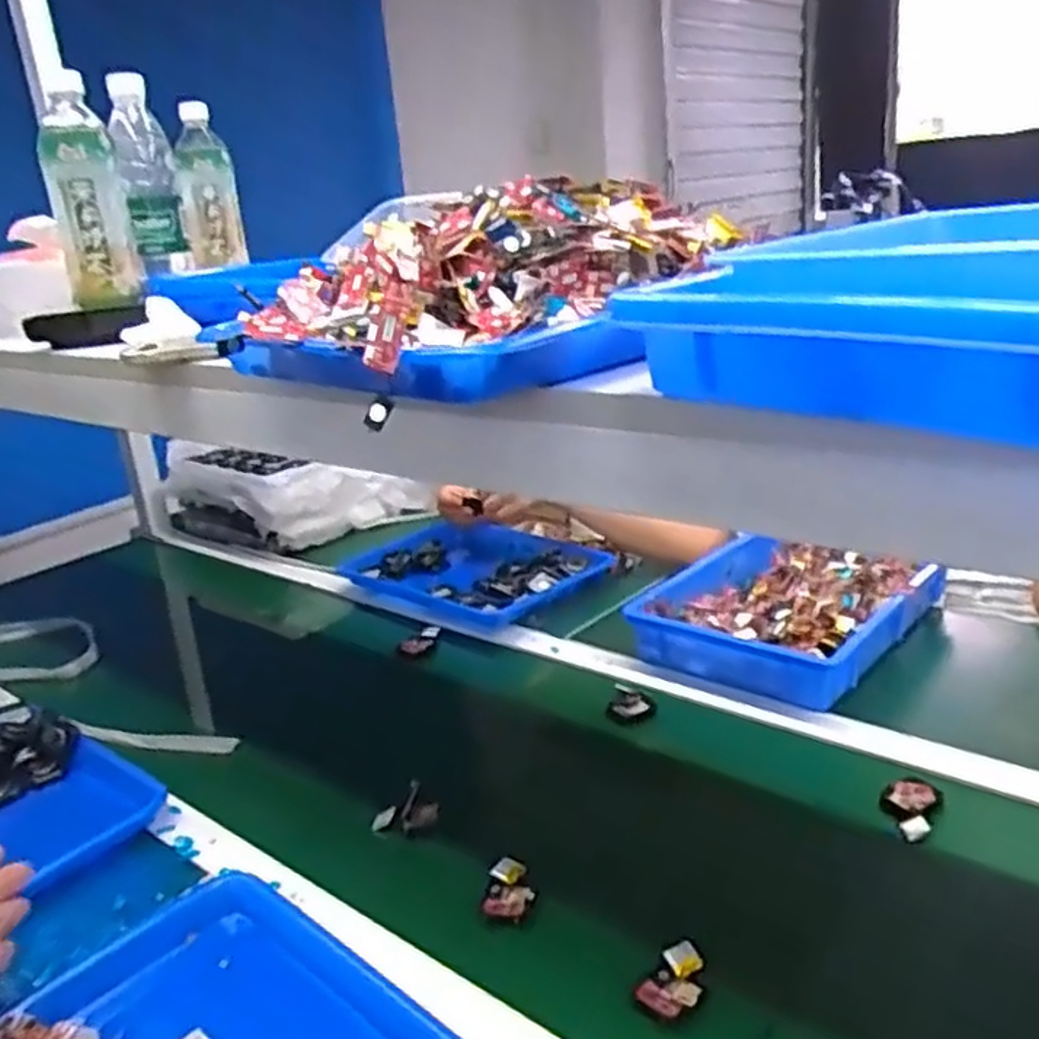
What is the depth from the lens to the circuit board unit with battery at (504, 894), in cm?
70.9
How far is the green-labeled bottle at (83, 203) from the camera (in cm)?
81.0
